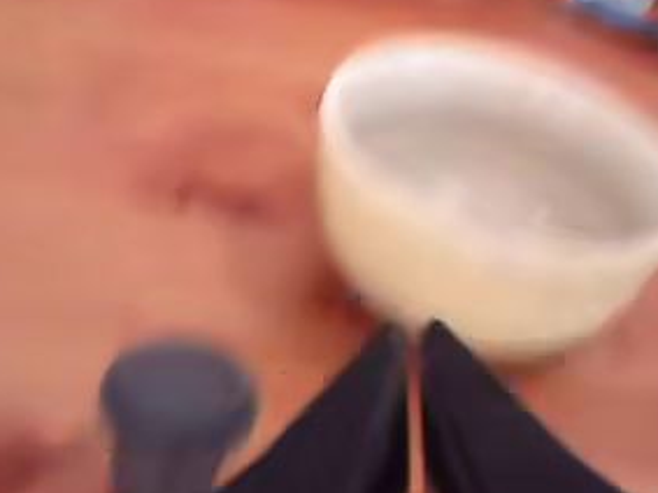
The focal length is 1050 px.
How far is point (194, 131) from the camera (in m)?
0.405
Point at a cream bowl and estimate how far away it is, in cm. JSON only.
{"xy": [501, 191], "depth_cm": 38.7}
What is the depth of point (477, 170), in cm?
38.9
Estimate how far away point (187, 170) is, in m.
0.381
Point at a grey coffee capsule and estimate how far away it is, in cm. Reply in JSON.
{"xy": [177, 424], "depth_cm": 22.2}
